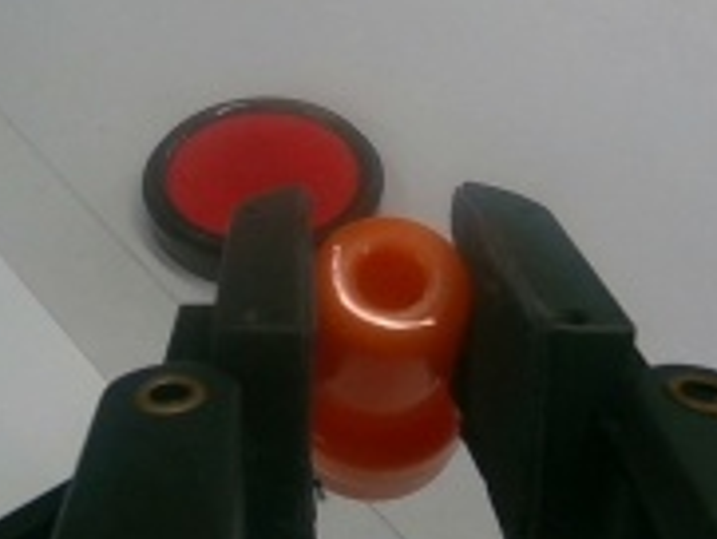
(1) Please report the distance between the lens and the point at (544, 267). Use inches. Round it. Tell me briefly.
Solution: The point at (544, 267) sits 3 inches from the camera.
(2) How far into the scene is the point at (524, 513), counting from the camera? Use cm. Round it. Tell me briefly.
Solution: The point at (524, 513) lies at roughly 8 centimetres from the camera.
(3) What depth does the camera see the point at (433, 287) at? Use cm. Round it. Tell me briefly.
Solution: The distance from the camera to the point at (433, 287) is 9 centimetres.
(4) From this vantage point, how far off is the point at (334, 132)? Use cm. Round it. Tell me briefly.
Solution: The range from the camera to the point at (334, 132) is 26 centimetres.
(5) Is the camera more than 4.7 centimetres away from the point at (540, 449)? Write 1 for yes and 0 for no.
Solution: 1
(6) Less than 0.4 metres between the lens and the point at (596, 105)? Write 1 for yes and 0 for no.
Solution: 1
